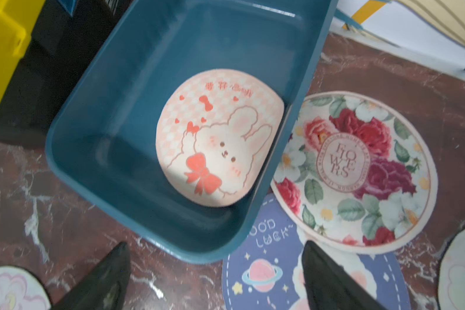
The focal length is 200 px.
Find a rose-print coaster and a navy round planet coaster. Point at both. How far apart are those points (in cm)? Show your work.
Rose-print coaster: pixel (358, 168), depth ≈ 23.0 cm
Navy round planet coaster: pixel (267, 272), depth ≈ 21.4 cm
Offset in the image plane ≈ 15.0 cm
Depth offset = 23.0 - 21.4 = 1.6 cm
Total distance = sqrt(offset in the image plane^2 + depth offset^2) = sqrt(15.0^2 + 1.6^2) = 15.1 cm
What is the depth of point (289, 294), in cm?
20.5
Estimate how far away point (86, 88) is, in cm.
24.8
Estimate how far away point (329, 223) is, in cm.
21.7
